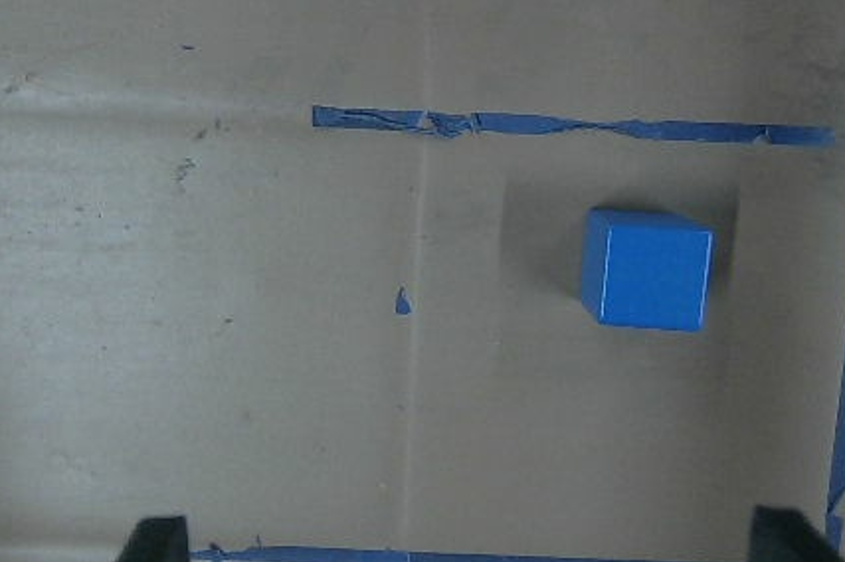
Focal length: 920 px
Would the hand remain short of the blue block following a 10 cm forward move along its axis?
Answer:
yes
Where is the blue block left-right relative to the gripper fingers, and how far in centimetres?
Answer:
right 10.3 cm
